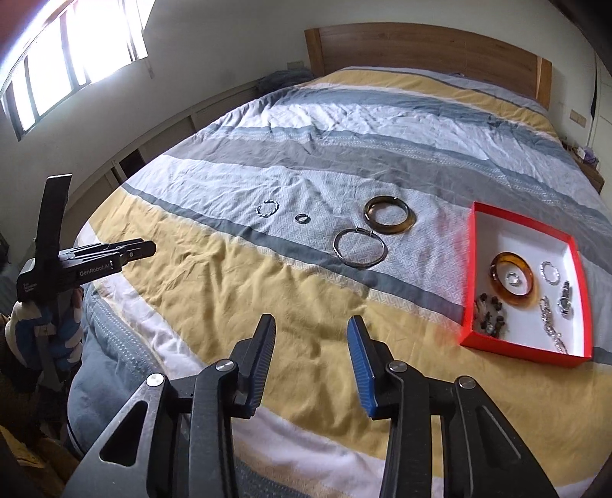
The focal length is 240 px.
Measured from the camera, the farther of the surface at column 122, row 297 and the tray at column 472, row 277 is the surface at column 122, row 297.
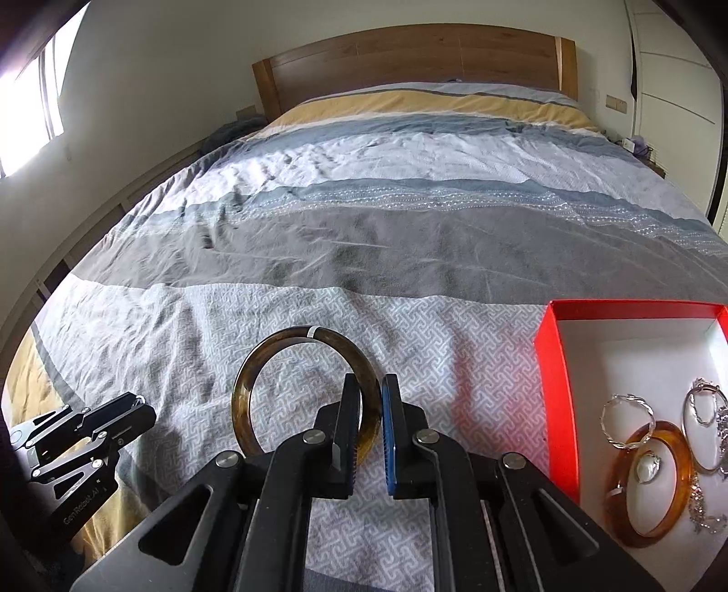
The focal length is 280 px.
Measured from the camera, the farther of the surface at column 207, row 226 and the red box at column 557, row 410 is the surface at column 207, row 226.
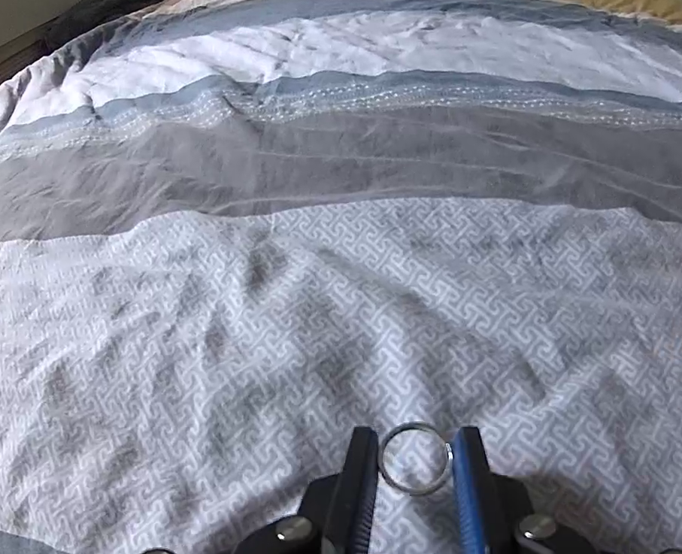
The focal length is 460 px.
Measured from the camera, the farther of the surface at column 410, row 363 and the surface at column 46, row 149 is the surface at column 46, row 149.
